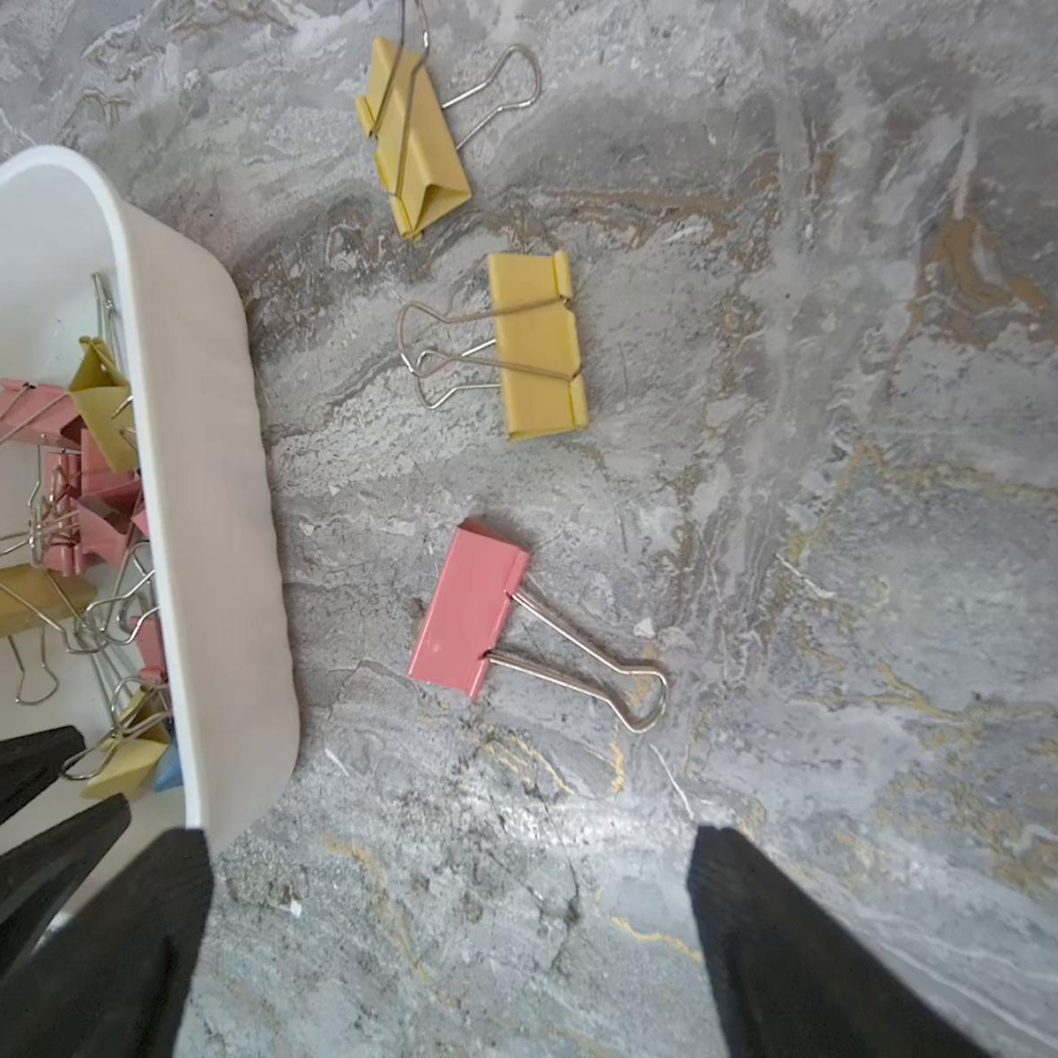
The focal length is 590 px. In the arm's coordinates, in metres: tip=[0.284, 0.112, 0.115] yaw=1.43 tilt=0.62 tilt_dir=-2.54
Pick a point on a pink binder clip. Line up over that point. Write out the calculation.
Pink binder clip: at (480, 585)
Spot straight below the gripper: (598, 687)
Gap right in the picture ≈ -0.036 m
Gap up in the picture ≈ 0.029 m
Picture right, in the arm's axes = (cos(yaw), sin(yaw)) = (cos(1.43), sin(1.43)) = (0.140, 0.990)
Picture up, in the arm's axes = (-sin(yaw), cos(yaw)) = (-0.990, 0.140)
Move = gap right × picture right + gap up × picture up = -0.036 × (0.140, 0.990) + 0.029 × (-0.990, 0.140) = (-0.034, -0.032) m
Goal = tip + move = (0.284, 0.112) + (-0.034, -0.032) = (0.250, 0.080) m
Distance to move = √((-0.034)² + (-0.032)²) = 0.047 m
Lined up before the move (within 0.02 m)? 0.047 ≥ 0.02, so no
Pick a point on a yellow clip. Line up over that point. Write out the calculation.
Yellow clip: at (432, 189)
Spot straight below the gripper: (598, 687)
Gap right in the picture ≈ -0.051 m
Gap up in the picture ≈ 0.147 m
Picture right, in the arm's axes = (cos(yaw), sin(yaw)) = (cos(1.43), sin(1.43)) = (0.140, 0.990)
Picture up, in the arm's axes = (-sin(yaw), cos(yaw)) = (-0.990, 0.140)
Move = gap right × picture right + gap up × picture up = -0.051 × (0.140, 0.990) + 0.147 × (-0.990, 0.140) = (-0.153, -0.030) m
Goal = tip + move = (0.284, 0.112) + (-0.153, -0.030) = (0.131, 0.082) m
Distance to move = √((-0.153)² + (-0.030)²) = 0.156 m
Lined up before the move (within 0.02 m)? 0.156 ≥ 0.02, so no
